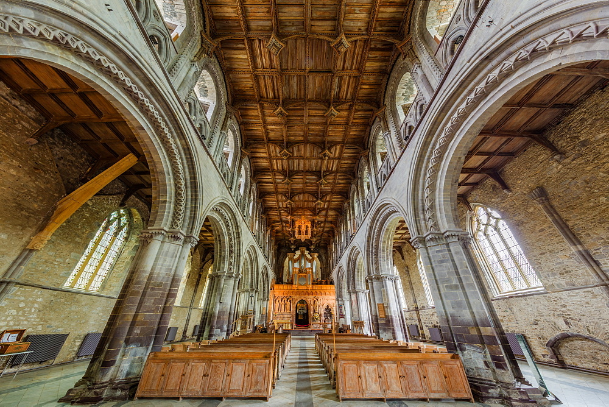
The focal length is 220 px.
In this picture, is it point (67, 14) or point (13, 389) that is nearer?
point (67, 14)

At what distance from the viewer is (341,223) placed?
18.3 m

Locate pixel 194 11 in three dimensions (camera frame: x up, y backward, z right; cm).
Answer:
(618, -712, -354)

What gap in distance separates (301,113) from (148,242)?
8.74 meters

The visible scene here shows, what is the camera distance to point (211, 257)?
17016mm

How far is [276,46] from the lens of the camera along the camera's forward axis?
26.9 ft

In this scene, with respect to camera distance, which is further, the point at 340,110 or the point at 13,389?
the point at 340,110

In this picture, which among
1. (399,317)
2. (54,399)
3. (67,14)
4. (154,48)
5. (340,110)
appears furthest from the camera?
(340,110)

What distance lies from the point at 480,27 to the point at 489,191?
6.37 m

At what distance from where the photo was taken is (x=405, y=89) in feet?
29.7

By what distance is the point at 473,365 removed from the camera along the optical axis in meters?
4.34

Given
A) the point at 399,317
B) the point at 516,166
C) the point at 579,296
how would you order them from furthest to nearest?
the point at 399,317 → the point at 516,166 → the point at 579,296

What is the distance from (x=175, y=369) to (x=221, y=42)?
10223 mm

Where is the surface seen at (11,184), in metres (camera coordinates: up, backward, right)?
(0.47, -5.64, -7.48)

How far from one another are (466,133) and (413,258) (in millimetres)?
11530

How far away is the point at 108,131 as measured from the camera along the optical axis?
22.5 feet

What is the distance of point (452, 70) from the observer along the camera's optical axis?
5273 mm

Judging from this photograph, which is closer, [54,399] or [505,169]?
[54,399]

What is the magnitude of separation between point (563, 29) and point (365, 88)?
789cm

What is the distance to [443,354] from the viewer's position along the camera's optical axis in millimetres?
3834

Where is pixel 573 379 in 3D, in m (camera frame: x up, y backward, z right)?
(-4.08, -5.14, 6.24)

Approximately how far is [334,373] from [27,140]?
9502mm

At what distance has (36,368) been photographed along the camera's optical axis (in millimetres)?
6332
